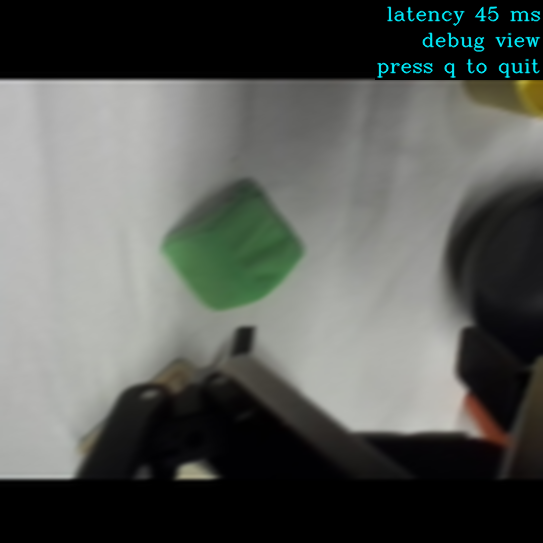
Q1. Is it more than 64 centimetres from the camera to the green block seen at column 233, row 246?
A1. No

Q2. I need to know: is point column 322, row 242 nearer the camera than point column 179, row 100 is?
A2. No

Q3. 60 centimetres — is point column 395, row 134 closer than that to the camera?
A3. Yes

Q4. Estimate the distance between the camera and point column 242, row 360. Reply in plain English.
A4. Along the camera's viewing axis, point column 242, row 360 is 10.9 centimetres out.

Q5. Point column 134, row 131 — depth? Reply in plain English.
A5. The distance from the camera to point column 134, row 131 comes out to 31.0 centimetres.

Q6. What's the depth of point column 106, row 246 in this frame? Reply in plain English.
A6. In this image, the depth of point column 106, row 246 is roughly 33.9 centimetres.

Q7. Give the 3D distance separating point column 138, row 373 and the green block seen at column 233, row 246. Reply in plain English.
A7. From point column 138, row 373 to the green block seen at column 233, row 246 it is 18.0 centimetres.

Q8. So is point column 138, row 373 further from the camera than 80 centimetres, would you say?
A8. No

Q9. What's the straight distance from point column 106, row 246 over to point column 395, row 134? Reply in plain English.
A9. The real-world distance between point column 106, row 246 and point column 395, row 134 is approximately 26.6 centimetres.

